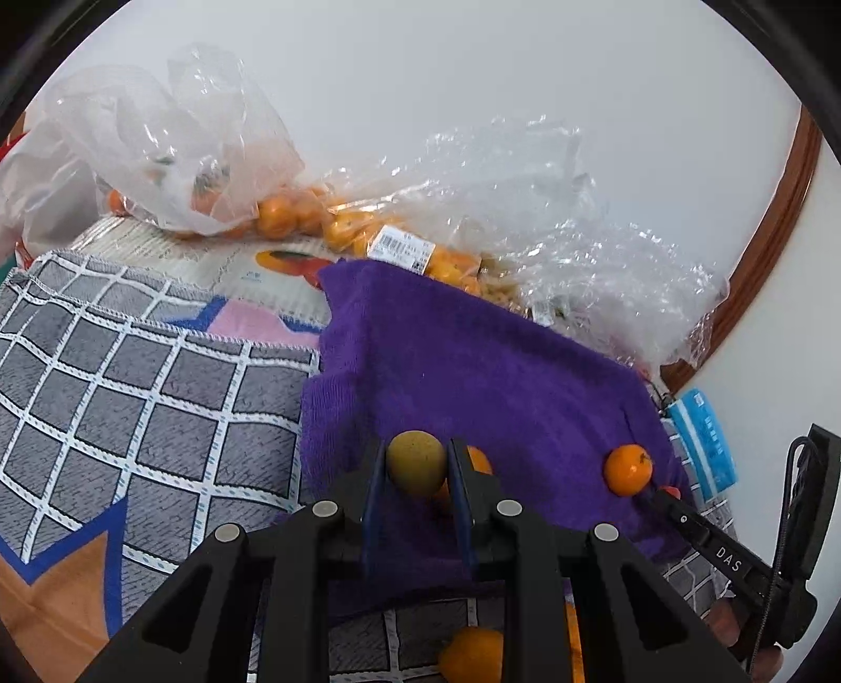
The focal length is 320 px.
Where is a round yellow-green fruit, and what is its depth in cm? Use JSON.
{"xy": [416, 469], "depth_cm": 10.6}
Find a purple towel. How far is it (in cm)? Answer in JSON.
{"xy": [463, 368], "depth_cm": 23.7}
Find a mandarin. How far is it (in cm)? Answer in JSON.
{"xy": [627, 469], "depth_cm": 19.8}
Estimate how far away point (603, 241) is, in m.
0.28
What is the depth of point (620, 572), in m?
0.05
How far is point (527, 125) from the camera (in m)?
0.22
